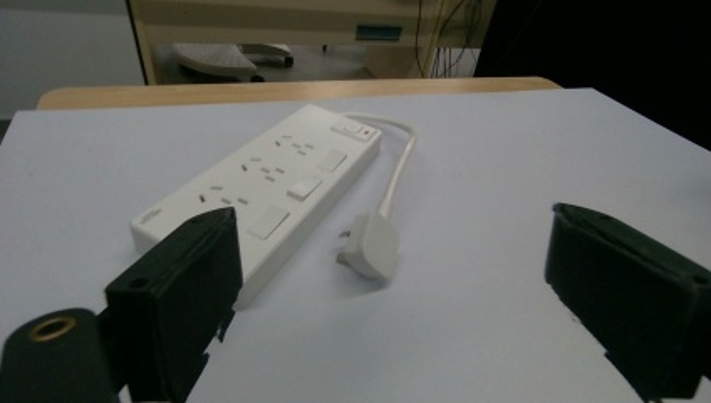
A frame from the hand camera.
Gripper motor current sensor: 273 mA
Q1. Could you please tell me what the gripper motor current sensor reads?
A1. The gripper motor current sensor reads 273 mA.

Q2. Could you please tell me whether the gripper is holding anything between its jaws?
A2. No, there is nothing held between the gripper's jaws.

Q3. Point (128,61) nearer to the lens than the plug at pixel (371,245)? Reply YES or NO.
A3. NO.

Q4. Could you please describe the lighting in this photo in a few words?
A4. Fairly dim, soft indoor lighting

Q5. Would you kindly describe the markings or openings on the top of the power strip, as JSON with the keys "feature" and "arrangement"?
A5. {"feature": "dark socket slots", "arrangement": "groups of slots in a row along the strip"}

